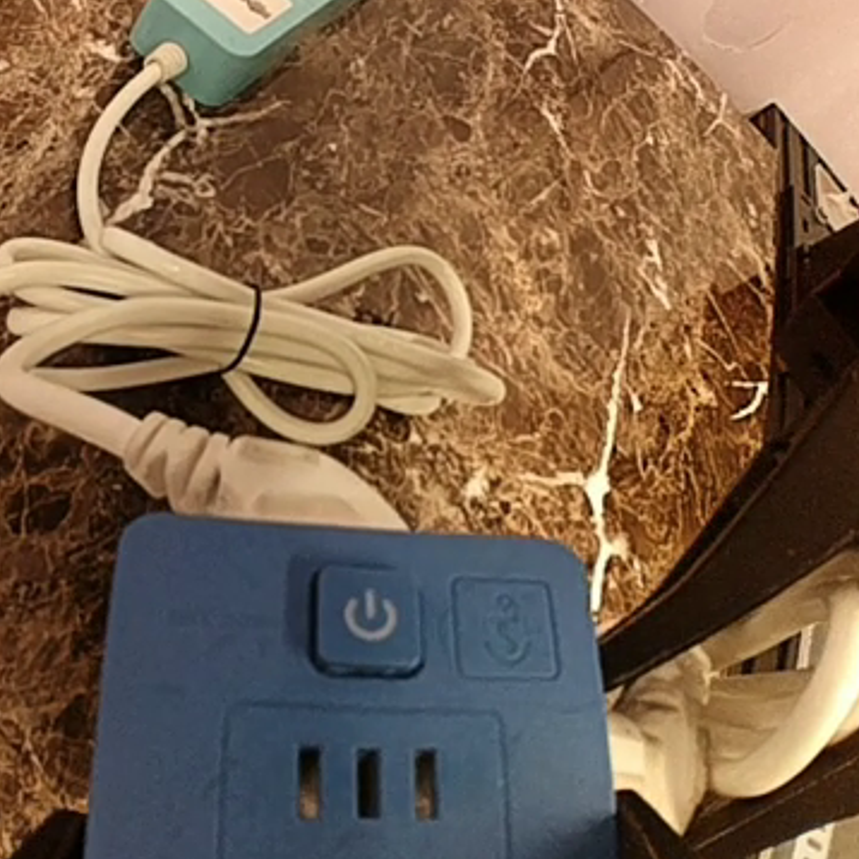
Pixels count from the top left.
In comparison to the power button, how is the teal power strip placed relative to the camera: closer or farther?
farther
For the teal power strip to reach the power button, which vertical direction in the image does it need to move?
down
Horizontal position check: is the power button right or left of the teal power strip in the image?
right
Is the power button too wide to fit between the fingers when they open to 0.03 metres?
no
